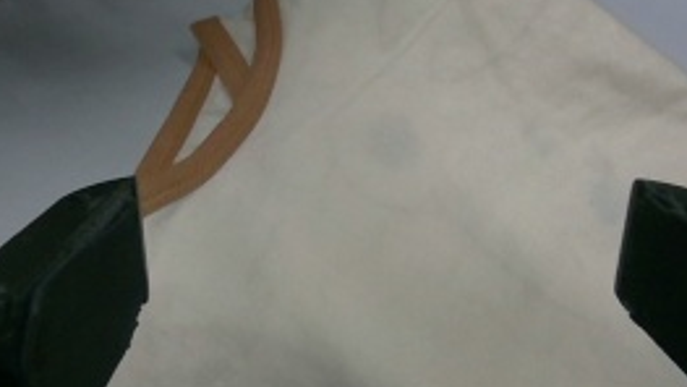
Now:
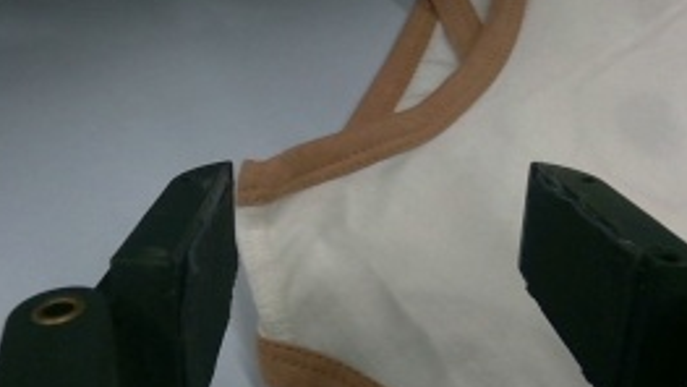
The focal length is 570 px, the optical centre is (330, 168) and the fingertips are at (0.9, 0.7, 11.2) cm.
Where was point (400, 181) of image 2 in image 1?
[171, 228]
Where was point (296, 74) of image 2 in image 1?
[86, 142]
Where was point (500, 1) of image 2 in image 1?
[261, 50]
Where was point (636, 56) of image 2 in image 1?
[381, 82]
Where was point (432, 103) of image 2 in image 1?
[203, 151]
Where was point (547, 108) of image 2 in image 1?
[304, 141]
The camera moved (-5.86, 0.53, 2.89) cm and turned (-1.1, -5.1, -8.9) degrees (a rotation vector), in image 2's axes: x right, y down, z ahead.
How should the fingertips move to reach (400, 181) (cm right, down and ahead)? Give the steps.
Same point in image 1: (171, 228)
Lens distortion: small
With the camera's turn undone = (171, 228) rotated by (1.1, 5.1, 8.9) degrees = (218, 195)
Parallax in x = 218 - 400 = -182 px
Pixels from centre = 218 - 330 = -112 px
Depth = (focal length * move right - pixels from centre * move ahead) / parallax = (570 * (-5.86) - (-112) * 2.89) / (-182) = (-3340.2 - (-323.68)) / (-182) = -3016.52 / (-182) = 16.6 cm
Right of the camera = (x - centre x) * depth / focal length = (400 - 330) * 16.6 / 570 = 2.0 cm
Down from the camera = (y - centre y) * depth / focal length = (181 - 168) * 16.6 / 570 = 0.4 cm
Offset = (right, down, depth) - fingertips = (2.0, 0.4, 16.6) - (0.9, 0.7, 11.2) = (1.1, -0.3, 5.4) cm
Is that point where the fingertips would close? no
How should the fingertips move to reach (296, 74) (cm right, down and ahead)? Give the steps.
Same point in image 1: (86, 142)
Lens distortion: small
With the camera's turn undone = (86, 142) rotated by (1.1, 5.1, 8.9) degrees = (151, 100)
Parallax in x = 151 - 296 = -145 px
Pixels from centre = 151 - 330 = -179 px
Depth = (focal length * move right - pixels from centre * move ahead) / parallax = (570 * (-5.86) - (-179) * 2.89) / (-145) = (-3340.2 - (-517.31)) / (-145) = -2822.89 / (-145) = 19.5 cm
Right of the camera = (x - centre x) * depth / focal length = (296 - 330) * 19.5 / 570 = -1.2 cm
Down from the camera = (y - centre y) * depth / focal length = (74 - 168) * 19.5 / 570 = -3.2 cm
Offset = (right, down, depth) - fingertips = (-1.2, -3.2, 19.5) - (0.9, 0.7, 11.2) = (-2.1, -3.9, 8.3) cm
Is that point where the fingertips would close? no
